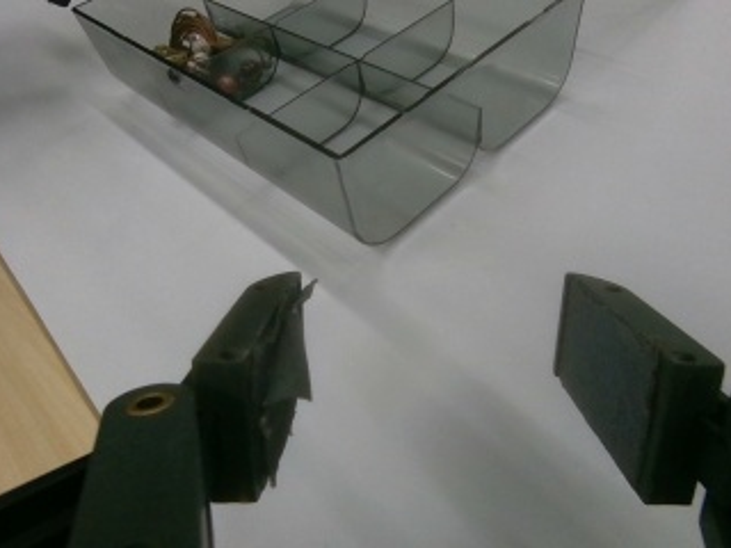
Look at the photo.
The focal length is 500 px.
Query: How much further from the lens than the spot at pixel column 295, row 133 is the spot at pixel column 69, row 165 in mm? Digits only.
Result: 90
